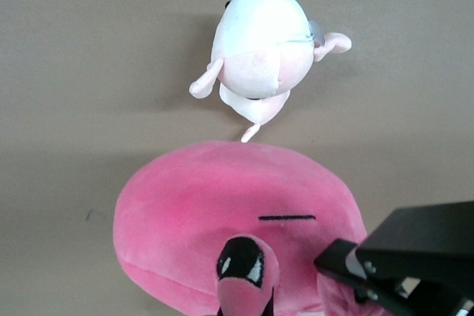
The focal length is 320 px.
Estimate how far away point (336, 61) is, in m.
0.457
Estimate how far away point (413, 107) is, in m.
0.504
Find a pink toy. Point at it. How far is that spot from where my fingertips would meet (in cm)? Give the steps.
Where the fingertips would meet: at (248, 315), depth ≈ 16.4 cm
Pink toy: at (225, 223), depth ≈ 19.4 cm
Ahead = object depth - fingertip depth = 19.4 - 16.4 = 3.0 cm
Right of the fingertips ≈ -1.6 cm
Down from the fingertips ≈ -4.4 cm
Straight-line distance = √(ahead² + right² + down²) = √(3.0² + (-1.6)² + (-4.4)²) = 5.6 cm
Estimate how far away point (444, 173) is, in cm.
55.4
